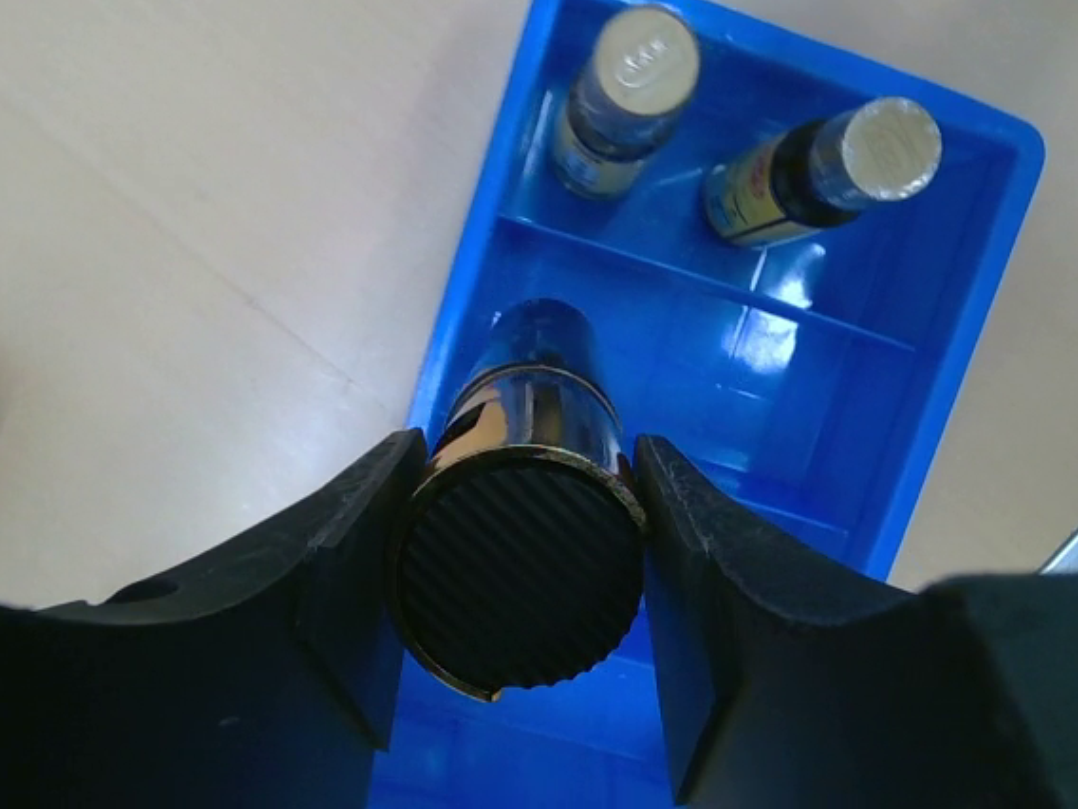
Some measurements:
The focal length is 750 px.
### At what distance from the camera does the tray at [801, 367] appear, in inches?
14.3in

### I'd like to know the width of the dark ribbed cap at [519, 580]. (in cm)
3.7cm

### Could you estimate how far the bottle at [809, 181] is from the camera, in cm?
22.8cm

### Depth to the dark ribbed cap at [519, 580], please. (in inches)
4.3in

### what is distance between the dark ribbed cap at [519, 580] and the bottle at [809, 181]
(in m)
0.170m

